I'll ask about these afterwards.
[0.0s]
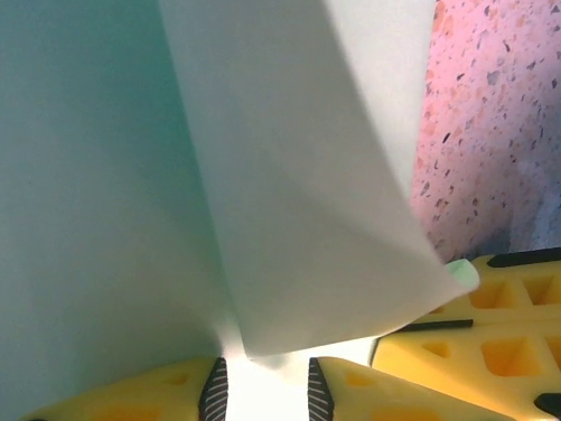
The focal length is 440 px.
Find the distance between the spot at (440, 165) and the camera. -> 106 mm
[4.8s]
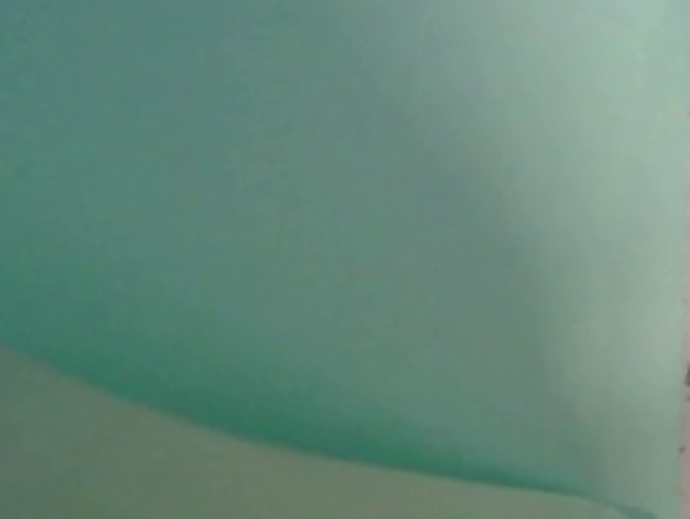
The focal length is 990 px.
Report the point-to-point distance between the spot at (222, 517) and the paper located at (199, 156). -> 26 mm
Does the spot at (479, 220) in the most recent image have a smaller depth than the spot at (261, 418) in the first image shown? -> yes
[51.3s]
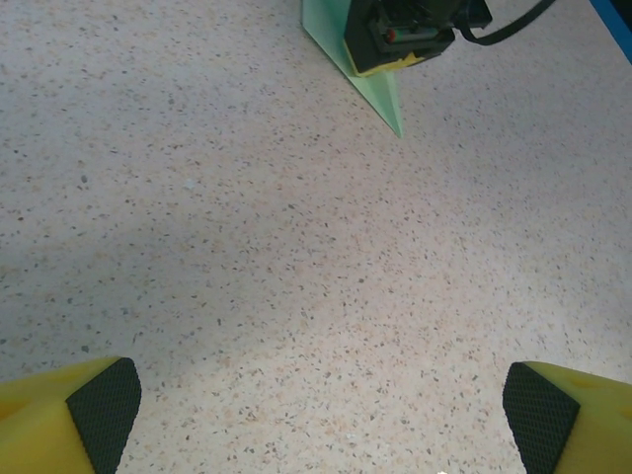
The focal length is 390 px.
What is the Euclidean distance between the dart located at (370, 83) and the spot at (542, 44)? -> 297 mm
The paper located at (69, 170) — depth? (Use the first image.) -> 61 mm
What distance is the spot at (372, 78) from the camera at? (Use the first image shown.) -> 84 mm
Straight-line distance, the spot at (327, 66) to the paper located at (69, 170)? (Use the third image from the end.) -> 46 mm
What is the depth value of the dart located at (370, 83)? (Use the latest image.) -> 357 mm
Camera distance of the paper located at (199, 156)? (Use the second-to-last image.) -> 63 mm
